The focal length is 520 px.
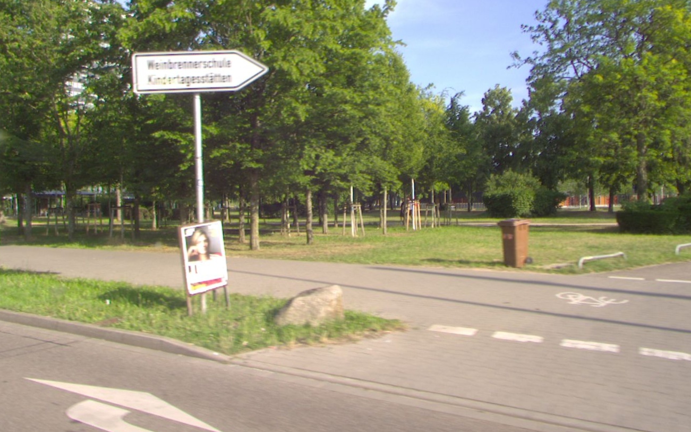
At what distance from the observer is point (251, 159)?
14.6m

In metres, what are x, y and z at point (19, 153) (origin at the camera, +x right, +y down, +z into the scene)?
(-13.21, -2.42, 20.52)

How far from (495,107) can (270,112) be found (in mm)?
40272

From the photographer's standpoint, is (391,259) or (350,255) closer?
(391,259)

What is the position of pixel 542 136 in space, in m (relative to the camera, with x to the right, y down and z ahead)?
(16.54, -6.45, 44.86)

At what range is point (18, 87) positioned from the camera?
695 inches

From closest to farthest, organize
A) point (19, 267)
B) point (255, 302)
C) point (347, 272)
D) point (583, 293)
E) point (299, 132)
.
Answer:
point (255, 302), point (583, 293), point (347, 272), point (19, 267), point (299, 132)

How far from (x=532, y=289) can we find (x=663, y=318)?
2005 millimetres

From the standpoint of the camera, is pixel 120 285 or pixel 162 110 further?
pixel 162 110

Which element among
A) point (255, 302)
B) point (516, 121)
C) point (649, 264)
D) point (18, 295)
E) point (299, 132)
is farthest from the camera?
point (516, 121)

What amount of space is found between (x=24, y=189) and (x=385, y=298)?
63.5 feet

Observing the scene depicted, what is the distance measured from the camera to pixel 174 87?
22.0ft

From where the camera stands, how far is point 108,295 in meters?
8.21

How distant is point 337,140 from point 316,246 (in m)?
3.71

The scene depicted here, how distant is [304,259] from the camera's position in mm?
12491

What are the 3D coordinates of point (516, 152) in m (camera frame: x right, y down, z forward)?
(15.95, -5.76, 49.63)

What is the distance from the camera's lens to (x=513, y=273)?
9982 mm

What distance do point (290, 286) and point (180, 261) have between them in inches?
183

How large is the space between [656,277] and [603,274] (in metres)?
0.81

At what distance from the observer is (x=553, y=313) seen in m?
6.81

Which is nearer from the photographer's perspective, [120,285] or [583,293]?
[583,293]

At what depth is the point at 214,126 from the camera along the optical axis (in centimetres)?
1425

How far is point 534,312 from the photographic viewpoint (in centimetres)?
686
